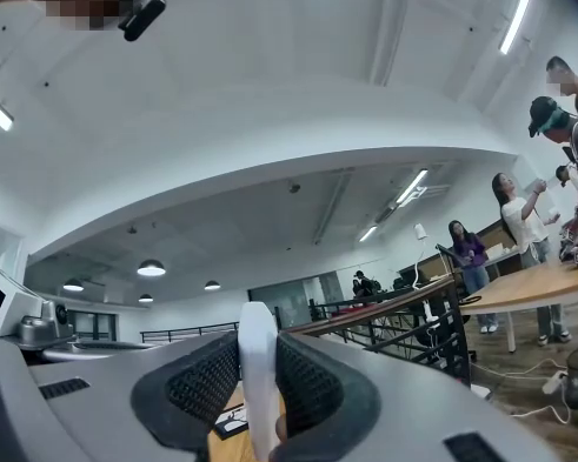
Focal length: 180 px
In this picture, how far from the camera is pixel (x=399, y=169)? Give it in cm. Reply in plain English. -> The distance from the camera to pixel (x=399, y=169) is 422.6cm.
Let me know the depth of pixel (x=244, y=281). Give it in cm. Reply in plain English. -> The distance from the camera to pixel (x=244, y=281) is 660.0cm.
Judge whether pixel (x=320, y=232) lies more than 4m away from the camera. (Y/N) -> Y
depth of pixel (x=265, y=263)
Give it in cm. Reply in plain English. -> From the lens, pixel (x=265, y=263) is about 692.0cm away.
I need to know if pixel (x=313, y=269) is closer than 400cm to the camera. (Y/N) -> N
